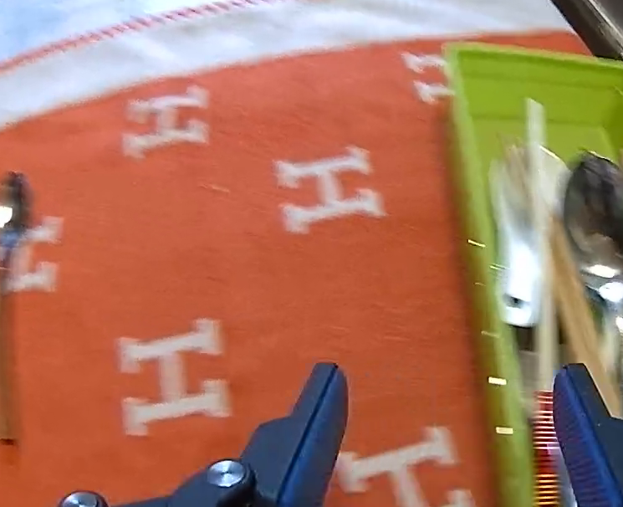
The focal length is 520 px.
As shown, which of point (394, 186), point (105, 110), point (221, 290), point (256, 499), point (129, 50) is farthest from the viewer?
point (129, 50)

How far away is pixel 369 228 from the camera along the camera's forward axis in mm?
248

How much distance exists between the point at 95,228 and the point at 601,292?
0.818ft

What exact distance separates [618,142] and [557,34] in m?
0.116

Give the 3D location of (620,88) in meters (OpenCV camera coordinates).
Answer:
(0.176, -0.099, 0.249)

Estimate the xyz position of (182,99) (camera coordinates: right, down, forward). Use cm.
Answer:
(-8.1, -9.0, 29.6)

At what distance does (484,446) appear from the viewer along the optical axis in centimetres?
19.4

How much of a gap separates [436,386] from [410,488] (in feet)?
0.149

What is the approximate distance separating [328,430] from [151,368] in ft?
0.462

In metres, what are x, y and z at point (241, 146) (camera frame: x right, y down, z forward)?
(-0.040, -0.057, 0.275)

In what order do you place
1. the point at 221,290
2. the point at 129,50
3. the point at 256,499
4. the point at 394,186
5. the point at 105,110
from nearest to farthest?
the point at 256,499 → the point at 221,290 → the point at 394,186 → the point at 105,110 → the point at 129,50

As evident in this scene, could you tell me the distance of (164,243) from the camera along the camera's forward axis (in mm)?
249

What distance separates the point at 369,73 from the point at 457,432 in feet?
0.697

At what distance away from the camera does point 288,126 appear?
0.281m

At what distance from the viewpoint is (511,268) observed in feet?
0.645

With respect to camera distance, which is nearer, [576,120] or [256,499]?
[256,499]

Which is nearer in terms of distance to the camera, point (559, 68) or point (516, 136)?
point (559, 68)

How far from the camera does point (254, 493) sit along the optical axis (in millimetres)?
79

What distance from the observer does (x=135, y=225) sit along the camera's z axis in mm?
255

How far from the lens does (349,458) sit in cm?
19.6

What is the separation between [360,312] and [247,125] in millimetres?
127

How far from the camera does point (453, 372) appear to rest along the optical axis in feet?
0.692

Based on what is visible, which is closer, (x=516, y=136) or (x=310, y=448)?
(x=310, y=448)
